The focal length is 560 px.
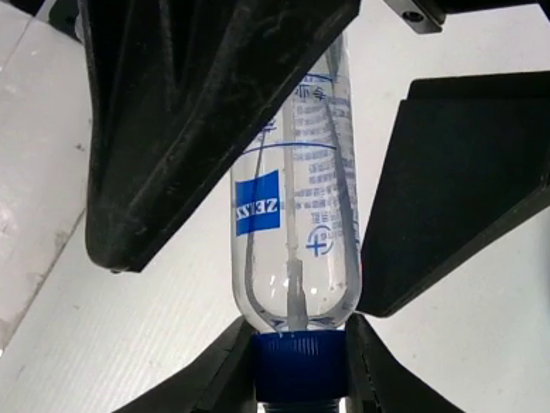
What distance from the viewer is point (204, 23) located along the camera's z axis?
0.091 metres

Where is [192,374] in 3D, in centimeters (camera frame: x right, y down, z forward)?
(-1.5, 3.1, 10.1)

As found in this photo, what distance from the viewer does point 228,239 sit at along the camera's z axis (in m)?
0.434

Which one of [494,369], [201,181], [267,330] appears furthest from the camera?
[494,369]

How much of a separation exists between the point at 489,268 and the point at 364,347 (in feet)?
1.265

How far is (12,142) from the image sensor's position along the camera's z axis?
0.417 m

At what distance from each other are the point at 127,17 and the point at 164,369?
1.136 ft

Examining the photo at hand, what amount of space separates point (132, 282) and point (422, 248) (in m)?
0.301

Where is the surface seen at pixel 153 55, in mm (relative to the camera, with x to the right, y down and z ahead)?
(-21, -26, 104)

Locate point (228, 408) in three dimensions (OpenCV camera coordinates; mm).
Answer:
(-8, 35, 94)

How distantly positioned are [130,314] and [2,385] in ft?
0.326

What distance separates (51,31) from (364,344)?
0.395 metres

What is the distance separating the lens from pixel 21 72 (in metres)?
0.424

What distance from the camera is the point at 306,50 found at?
0.081 metres

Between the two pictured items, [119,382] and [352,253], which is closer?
[352,253]

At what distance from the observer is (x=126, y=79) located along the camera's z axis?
10.9cm

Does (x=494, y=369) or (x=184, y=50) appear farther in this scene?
(x=494, y=369)

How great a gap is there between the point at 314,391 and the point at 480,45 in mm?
437

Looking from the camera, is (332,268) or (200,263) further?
(200,263)

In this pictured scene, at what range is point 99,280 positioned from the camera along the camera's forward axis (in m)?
0.416

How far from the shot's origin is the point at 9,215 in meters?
0.410

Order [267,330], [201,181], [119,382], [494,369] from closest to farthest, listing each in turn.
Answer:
1. [201,181]
2. [267,330]
3. [119,382]
4. [494,369]

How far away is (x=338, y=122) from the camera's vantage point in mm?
132
